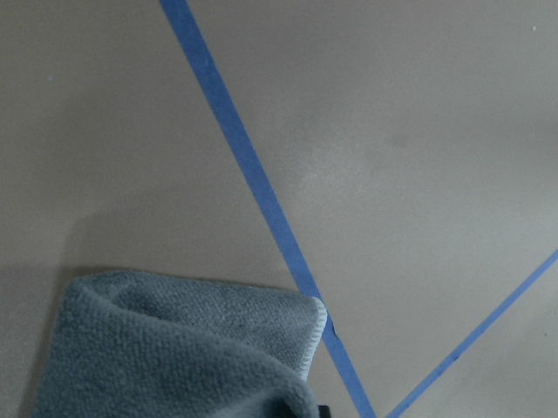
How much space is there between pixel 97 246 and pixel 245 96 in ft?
0.298

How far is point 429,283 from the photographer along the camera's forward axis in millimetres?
271

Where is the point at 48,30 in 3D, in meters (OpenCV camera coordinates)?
(-0.081, -0.064, 0.142)

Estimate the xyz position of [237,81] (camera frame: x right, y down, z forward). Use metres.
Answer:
(-0.018, -0.057, 0.179)

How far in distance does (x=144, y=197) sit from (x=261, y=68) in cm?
7.7

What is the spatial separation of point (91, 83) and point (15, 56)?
2.5 cm

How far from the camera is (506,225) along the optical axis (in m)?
0.299

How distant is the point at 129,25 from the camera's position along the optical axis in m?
0.154

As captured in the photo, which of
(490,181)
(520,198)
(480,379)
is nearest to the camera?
(490,181)

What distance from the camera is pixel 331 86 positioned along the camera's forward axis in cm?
20.2

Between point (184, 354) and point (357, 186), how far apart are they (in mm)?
128

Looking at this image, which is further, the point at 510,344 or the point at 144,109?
the point at 510,344

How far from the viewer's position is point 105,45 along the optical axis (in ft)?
0.499

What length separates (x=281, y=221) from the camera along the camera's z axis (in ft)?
0.675

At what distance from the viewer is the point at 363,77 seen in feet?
0.690

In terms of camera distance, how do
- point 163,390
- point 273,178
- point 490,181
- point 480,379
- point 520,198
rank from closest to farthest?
1. point 163,390
2. point 273,178
3. point 490,181
4. point 520,198
5. point 480,379

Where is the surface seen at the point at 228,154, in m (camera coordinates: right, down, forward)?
(-0.023, -0.026, 0.185)

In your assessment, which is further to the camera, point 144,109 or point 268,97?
point 268,97

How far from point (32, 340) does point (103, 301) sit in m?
0.038

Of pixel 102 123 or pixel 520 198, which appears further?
pixel 520 198

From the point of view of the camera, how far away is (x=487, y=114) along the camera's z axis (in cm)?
26.2

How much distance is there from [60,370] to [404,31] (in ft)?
0.737

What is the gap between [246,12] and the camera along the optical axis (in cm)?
17.4
